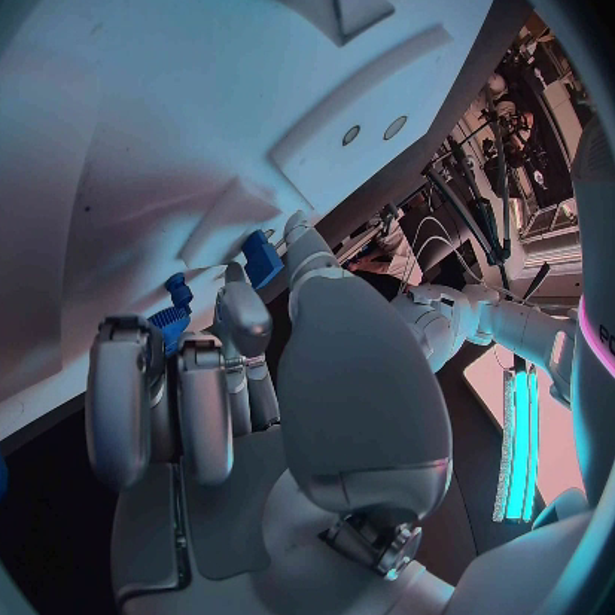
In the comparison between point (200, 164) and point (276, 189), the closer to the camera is point (200, 164).
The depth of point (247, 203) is 9.2 centimetres.
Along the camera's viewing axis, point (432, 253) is 122.7 centimetres out.
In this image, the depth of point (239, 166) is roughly 7.6 centimetres.
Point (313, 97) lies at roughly 6.8 centimetres from the camera.
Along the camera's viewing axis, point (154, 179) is 4.9 centimetres out.
